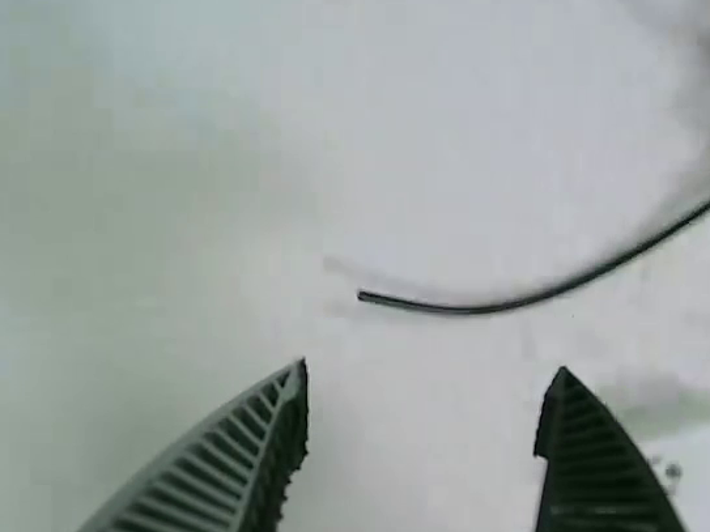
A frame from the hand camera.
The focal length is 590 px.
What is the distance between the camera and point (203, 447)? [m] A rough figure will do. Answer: ~0.10 meters
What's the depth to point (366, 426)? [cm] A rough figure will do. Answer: ~21 centimeters
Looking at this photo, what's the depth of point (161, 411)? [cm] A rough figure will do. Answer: ~21 centimeters
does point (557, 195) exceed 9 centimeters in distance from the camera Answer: yep
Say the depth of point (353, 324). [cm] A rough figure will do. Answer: ~20 centimeters
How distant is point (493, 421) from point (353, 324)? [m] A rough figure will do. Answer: ~0.06 meters
